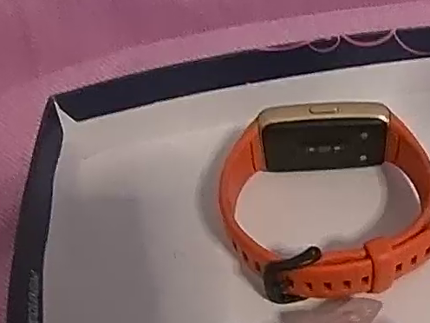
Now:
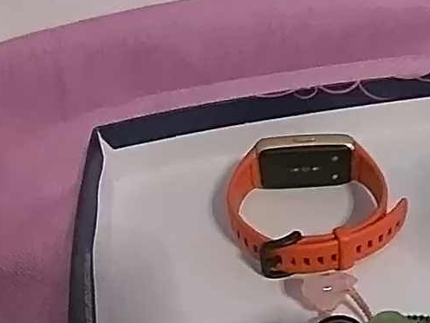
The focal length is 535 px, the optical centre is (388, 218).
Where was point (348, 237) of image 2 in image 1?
[385, 255]
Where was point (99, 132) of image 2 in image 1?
[57, 102]
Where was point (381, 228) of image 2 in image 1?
[428, 240]
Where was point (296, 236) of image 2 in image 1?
[313, 254]
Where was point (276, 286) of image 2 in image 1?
[284, 310]
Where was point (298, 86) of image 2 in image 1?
[315, 35]
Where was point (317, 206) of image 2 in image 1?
[341, 199]
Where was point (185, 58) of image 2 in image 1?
[175, 0]
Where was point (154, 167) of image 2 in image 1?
[129, 143]
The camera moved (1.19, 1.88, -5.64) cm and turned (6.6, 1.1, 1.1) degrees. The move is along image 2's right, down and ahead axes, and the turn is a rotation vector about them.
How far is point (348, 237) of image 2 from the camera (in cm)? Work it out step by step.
In image 1: (385, 255)
Lens distortion: small
With the camera's turn undone = (385, 255) rotated by (-6.6, -1.1, -1.1) degrees = (376, 318)
Disparity in y = 318 − 237 = 81 px
Pixels from centre = 318 − 218 = 100 px
Depth = (focal length × move down − pixels from centre × move ahead) ÷ disparity = (535 × 1.88 − 100 × (-5.64)) ÷ 81 = (1005.8 − (-564)) ÷ 81 = 1569.8 ÷ 81 = 19.4 cm
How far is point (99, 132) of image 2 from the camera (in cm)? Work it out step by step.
In image 1: (57, 102)
Lens distortion: too large to triangulate
Depth by eye ≈ 21.7 cm
